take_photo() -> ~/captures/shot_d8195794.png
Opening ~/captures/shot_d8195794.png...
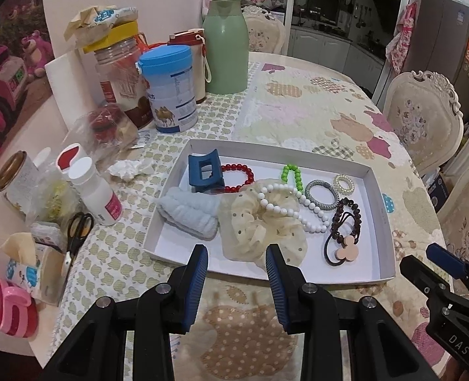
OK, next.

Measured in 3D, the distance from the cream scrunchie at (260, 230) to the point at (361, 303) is 0.176m.
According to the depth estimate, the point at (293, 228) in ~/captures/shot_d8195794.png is 0.242m from the camera.
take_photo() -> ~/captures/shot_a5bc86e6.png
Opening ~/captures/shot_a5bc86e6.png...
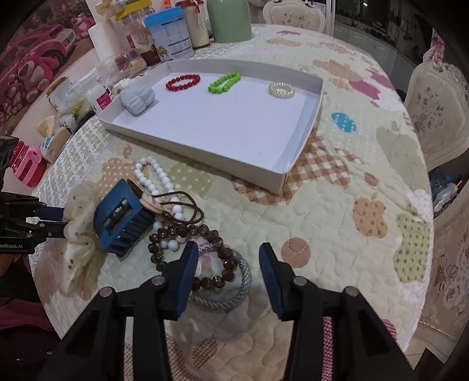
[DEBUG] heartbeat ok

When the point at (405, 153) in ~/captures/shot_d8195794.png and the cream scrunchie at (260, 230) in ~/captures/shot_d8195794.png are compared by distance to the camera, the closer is the cream scrunchie at (260, 230) in ~/captures/shot_d8195794.png.
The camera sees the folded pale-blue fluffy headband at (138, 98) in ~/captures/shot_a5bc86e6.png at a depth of 0.236m.
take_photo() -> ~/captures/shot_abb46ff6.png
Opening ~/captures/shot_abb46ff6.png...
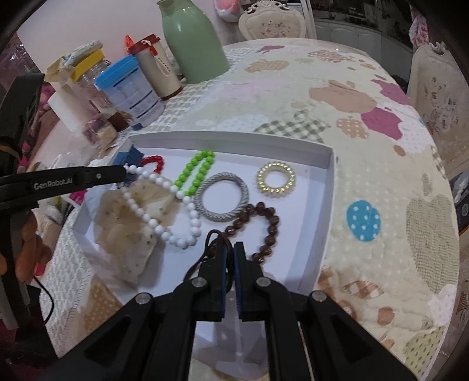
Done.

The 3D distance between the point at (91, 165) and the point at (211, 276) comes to 0.390m.
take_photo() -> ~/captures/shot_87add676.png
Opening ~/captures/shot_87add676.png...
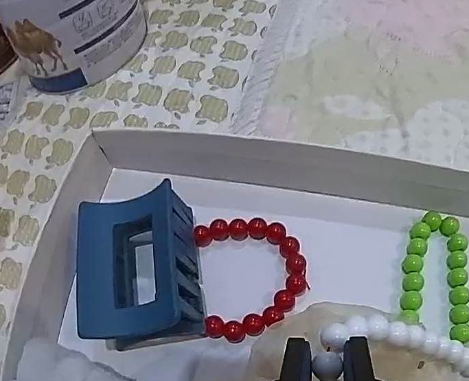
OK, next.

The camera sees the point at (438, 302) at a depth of 0.175m.
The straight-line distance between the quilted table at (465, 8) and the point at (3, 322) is 0.395m.
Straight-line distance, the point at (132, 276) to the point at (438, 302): 0.144m.
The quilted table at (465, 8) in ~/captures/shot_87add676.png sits 0.291m from the camera.
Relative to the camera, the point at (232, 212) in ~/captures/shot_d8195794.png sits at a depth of 0.246m.
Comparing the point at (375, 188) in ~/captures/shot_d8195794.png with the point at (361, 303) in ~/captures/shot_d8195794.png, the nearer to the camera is the point at (361, 303) in ~/captures/shot_d8195794.png.
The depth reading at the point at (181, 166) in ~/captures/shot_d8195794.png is 0.325m.
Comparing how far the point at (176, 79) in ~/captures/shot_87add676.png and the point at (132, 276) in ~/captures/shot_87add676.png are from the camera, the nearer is the point at (132, 276) in ~/captures/shot_87add676.png.
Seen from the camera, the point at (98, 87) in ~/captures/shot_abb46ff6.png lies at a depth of 0.258m.
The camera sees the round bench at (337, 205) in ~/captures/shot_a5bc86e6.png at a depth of 0.148m.
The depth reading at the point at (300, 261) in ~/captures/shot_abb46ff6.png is 0.136m.
